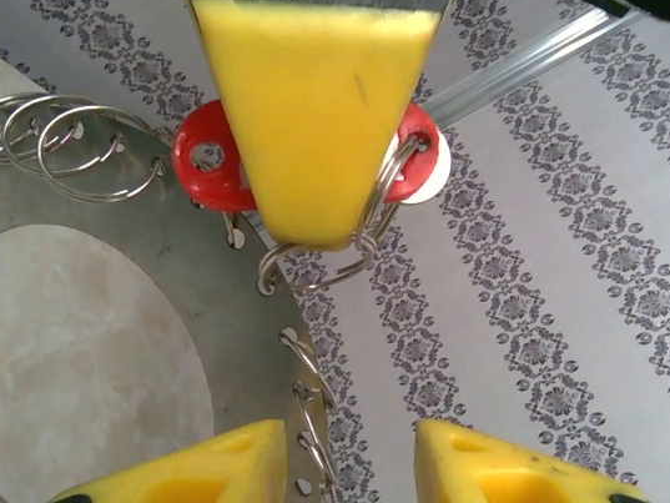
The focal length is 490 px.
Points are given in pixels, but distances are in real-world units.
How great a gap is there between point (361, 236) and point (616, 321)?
544 mm

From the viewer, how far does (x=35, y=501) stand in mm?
349

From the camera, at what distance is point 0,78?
0.509 meters

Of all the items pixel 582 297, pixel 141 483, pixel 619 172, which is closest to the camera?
pixel 141 483

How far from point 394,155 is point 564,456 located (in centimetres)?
52.6

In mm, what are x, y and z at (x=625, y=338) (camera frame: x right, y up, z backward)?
(315, -95, -517)

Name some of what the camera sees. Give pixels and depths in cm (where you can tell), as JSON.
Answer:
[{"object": "red key", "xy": [207, 160], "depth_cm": 9.4}, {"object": "keyring", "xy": [263, 265]}]

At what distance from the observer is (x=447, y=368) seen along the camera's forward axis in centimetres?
60.3

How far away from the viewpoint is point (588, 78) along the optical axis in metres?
0.679

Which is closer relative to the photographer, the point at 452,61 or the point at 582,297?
the point at 582,297

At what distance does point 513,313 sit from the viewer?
59.2 cm

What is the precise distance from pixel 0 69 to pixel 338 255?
0.474 meters

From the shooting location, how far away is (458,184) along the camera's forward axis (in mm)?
713

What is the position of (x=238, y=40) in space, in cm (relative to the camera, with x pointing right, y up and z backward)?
(-1.3, 2.9, -6.8)

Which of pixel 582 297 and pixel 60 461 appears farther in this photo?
pixel 582 297

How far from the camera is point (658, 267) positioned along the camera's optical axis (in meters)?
0.532

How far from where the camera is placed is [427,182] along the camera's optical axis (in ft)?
0.303

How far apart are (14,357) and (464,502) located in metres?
0.422
